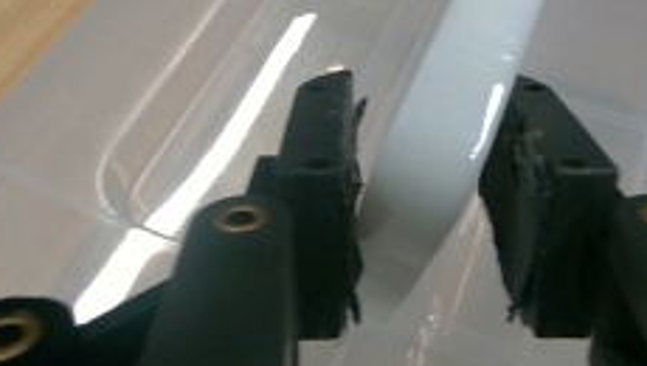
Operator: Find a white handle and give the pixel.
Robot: (485, 35)
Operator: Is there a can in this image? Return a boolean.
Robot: false
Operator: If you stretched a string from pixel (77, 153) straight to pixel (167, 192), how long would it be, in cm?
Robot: I get 6.0 centimetres.
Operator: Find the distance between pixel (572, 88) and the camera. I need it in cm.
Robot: About 33.5 centimetres.
